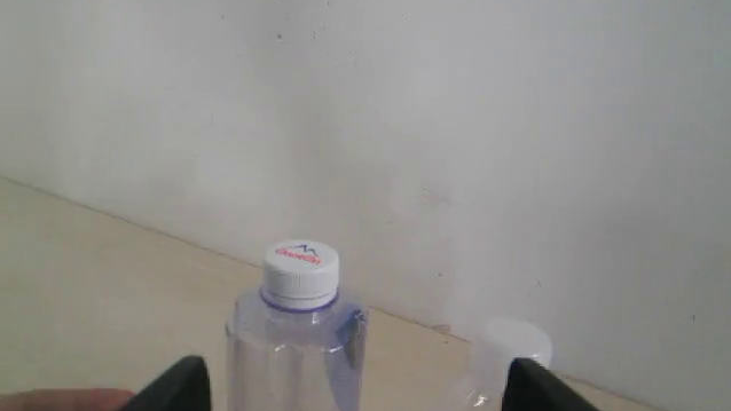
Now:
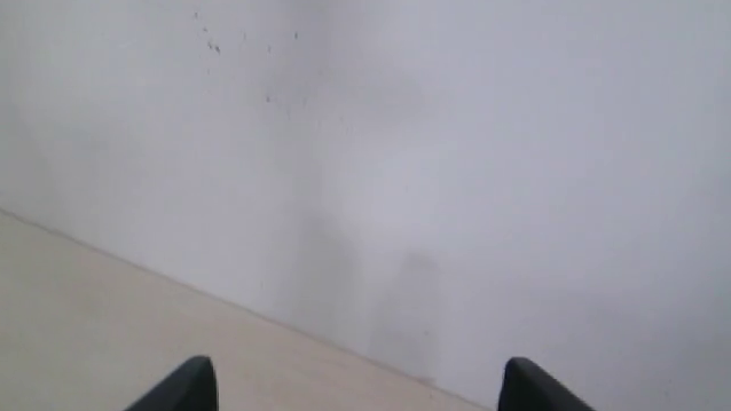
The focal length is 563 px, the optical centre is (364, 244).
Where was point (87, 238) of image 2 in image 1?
[110, 209]
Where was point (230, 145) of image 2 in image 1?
[246, 94]
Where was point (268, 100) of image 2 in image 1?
[281, 42]
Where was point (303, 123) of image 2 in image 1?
[314, 61]
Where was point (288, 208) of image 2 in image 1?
[301, 154]
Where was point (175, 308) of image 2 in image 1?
[191, 266]
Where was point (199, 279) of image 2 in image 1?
[216, 241]
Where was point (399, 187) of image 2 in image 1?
[408, 117]
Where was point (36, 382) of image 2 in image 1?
[50, 318]
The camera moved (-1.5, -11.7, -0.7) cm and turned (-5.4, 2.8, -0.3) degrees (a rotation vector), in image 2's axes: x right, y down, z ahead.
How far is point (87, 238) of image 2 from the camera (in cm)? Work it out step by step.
Same point in image 1: (110, 209)
Lens distortion: small
With the camera's turn undone = (110, 209) rotated by (5.4, -2.8, 0.3) degrees = (73, 152)
Disparity in y = 152 − 238 = -86 px
Pixels from centre = 152 − 244 = -92 px
Depth = (focal length × move down − pixels from centre × move ahead) ÷ disparity = (563 × (-11.7) − (-92) × (-0.7)) ÷ (-86) = (-6587.1 − 64.4) ÷ (-86) = -6651.5 ÷ (-86) = 77.3 cm
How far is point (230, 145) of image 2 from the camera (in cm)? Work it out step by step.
Same point in image 1: (246, 94)
Lens distortion: small
With the camera's turn undone = (246, 94) rotated by (5.4, -2.8, 0.3) degrees = (214, 33)
Disparity in y = 33 − 145 = -112 px
Pixels from centre = 33 − 244 = -211 px
Depth = (focal length × move down − pixels from centre × move ahead) ÷ disparity = (563 × (-11.7) − (-211) × (-0.7)) ÷ (-112) = (-6587.1 − 147.7) ÷ (-112) = -6734.8 ÷ (-112) = 60.1 cm
